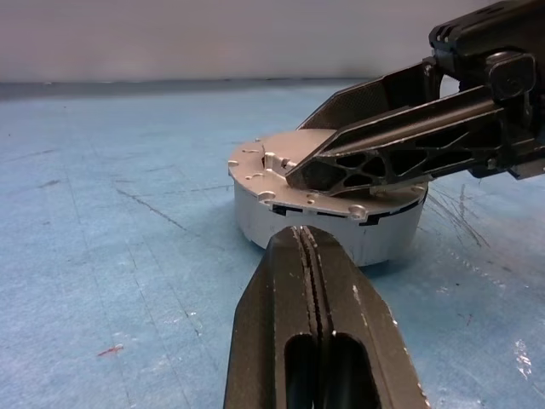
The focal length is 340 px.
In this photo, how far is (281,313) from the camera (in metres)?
0.062

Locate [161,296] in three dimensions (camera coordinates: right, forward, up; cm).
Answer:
(-4.4, 13.1, -3.5)

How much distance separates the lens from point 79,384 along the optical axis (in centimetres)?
9.7

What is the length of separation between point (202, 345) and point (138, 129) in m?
0.264

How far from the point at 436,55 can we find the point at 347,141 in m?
0.063

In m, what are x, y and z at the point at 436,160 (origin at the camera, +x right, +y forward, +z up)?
(0.059, 0.119, 0.017)

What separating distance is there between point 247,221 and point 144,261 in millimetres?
49

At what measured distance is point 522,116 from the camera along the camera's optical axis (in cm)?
11.4

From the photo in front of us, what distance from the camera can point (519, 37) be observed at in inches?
4.43

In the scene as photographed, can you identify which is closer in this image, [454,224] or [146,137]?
[454,224]

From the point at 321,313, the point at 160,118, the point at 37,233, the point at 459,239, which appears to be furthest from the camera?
the point at 160,118

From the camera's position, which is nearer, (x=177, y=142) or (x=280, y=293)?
(x=280, y=293)

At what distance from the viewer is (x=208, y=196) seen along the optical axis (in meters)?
0.208

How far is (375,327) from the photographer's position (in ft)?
0.201

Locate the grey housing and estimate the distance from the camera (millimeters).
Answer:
(329, 223), 132 millimeters

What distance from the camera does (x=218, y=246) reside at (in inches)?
6.41

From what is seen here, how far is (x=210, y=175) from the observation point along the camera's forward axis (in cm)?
23.6

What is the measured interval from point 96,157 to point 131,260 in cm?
14.1
